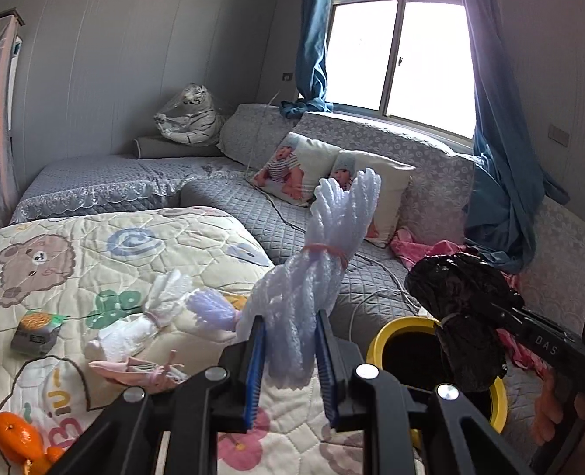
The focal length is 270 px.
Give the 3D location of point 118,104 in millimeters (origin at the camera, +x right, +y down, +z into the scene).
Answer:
(-1363, -1086, 1617)

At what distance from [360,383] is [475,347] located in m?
0.178

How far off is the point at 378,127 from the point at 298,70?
33.42 inches

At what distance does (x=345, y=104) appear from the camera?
1.837 meters

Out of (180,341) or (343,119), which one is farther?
(343,119)

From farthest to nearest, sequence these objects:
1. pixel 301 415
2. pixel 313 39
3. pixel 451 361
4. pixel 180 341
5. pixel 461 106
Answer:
pixel 313 39 → pixel 461 106 → pixel 180 341 → pixel 301 415 → pixel 451 361

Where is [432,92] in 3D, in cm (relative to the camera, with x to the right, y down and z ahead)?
(90.5, -96.2, 139.8)

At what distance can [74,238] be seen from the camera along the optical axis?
16.49 inches

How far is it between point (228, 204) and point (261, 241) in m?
0.309

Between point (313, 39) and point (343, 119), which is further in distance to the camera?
point (313, 39)

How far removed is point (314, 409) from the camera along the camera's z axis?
9.14 inches

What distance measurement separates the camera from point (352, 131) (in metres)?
1.368

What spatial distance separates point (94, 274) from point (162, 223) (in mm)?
212

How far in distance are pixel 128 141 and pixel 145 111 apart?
28.2 centimetres

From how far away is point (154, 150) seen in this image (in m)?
1.740

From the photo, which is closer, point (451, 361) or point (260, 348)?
point (260, 348)

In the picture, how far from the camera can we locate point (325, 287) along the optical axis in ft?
0.409

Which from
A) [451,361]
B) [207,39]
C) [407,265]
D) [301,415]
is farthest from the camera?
[207,39]

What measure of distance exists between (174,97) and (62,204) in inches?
48.17

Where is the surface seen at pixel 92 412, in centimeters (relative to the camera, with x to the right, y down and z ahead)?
(-19.8, 16.8, 16.6)

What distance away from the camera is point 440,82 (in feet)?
4.385

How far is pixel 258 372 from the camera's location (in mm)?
85

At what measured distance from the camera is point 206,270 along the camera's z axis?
1.372ft
